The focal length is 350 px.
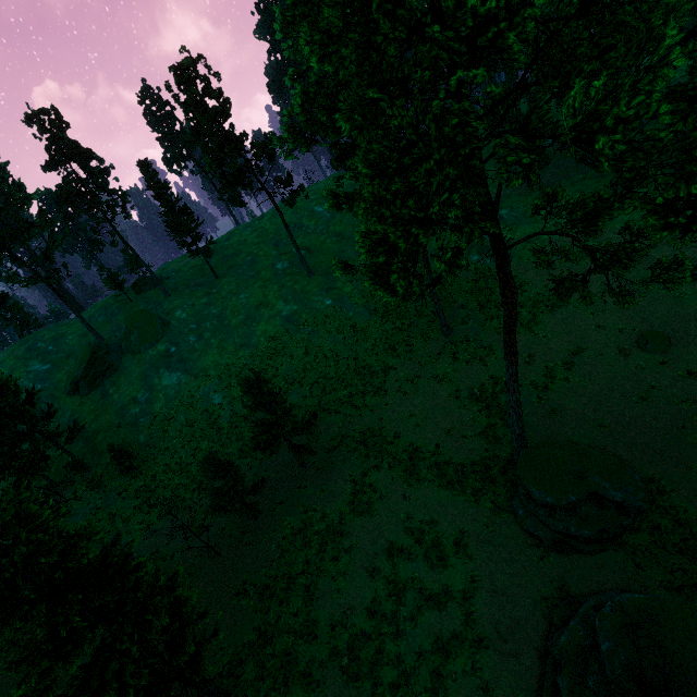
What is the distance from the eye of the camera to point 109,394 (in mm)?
39531

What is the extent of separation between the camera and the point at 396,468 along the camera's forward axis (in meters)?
23.3

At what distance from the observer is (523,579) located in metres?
15.9

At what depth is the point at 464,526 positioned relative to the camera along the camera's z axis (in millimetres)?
18688

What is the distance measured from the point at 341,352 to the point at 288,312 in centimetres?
998

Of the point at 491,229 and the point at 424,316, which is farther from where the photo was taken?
the point at 424,316

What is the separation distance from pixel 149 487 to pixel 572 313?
1456 inches

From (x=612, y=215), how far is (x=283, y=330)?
31.9 metres

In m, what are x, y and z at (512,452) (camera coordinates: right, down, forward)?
(9.90, 6.28, 21.05)

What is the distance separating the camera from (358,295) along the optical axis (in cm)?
3975

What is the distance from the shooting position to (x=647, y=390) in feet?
66.9

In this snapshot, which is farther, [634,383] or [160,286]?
[160,286]

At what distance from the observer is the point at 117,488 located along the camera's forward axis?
1166 inches

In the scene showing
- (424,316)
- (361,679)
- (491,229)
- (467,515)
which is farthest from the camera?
(424,316)

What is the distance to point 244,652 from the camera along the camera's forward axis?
675 inches

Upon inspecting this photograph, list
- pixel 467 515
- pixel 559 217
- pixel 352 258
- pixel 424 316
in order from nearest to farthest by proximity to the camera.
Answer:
pixel 559 217
pixel 467 515
pixel 424 316
pixel 352 258

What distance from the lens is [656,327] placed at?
23.2 meters

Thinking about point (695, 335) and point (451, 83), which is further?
point (695, 335)

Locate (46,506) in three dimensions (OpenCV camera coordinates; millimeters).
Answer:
(-9918, 5200, 11438)

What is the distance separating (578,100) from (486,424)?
20297 mm

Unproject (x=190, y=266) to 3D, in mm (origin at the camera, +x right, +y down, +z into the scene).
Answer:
(-26272, -13633, 57781)

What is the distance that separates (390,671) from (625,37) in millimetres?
22108

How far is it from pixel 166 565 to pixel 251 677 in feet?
30.8
